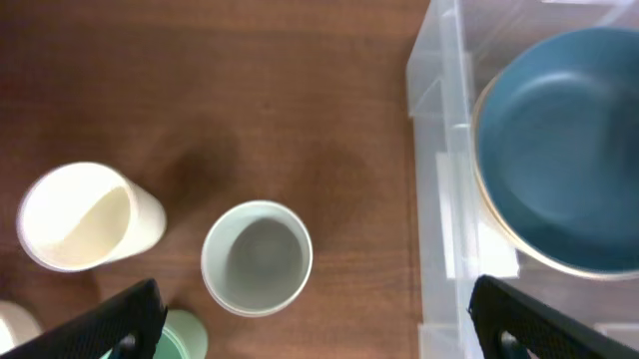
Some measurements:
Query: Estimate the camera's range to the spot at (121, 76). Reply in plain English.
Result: Seen from the camera, the spot at (121, 76) lies at a depth of 34.3 centimetres.
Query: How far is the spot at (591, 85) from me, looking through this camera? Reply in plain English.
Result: Relative to the camera, the spot at (591, 85) sits at a depth of 29.8 centimetres.
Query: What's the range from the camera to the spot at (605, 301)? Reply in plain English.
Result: The range from the camera to the spot at (605, 301) is 31.2 centimetres.
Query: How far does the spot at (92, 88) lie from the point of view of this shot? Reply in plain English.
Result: The distance between the camera and the spot at (92, 88) comes out to 33.8 centimetres.
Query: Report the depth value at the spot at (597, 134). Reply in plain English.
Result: Relative to the camera, the spot at (597, 134) sits at a depth of 30.9 centimetres.
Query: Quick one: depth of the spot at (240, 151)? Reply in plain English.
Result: Judging by eye, the spot at (240, 151) is 33.0 centimetres from the camera.
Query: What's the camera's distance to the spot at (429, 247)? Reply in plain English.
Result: The spot at (429, 247) lies at roughly 31.6 centimetres from the camera.
